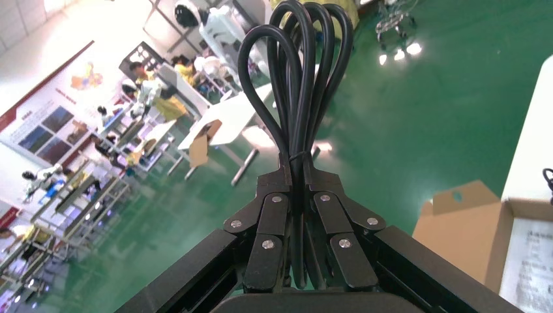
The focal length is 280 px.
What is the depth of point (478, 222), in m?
0.508
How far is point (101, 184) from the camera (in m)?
5.022
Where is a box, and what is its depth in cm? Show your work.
Pixel: (200, 143)
Edge pixels: (193, 167), (210, 122)
Apparent size = √((210 - 193)² + (167 - 122)²) = 48 px
Actual size ≈ 37.9 cm
Depth = focal length · actual size / apparent size = 280 · 37.9 / 48 = 221.1 cm
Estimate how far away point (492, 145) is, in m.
1.434
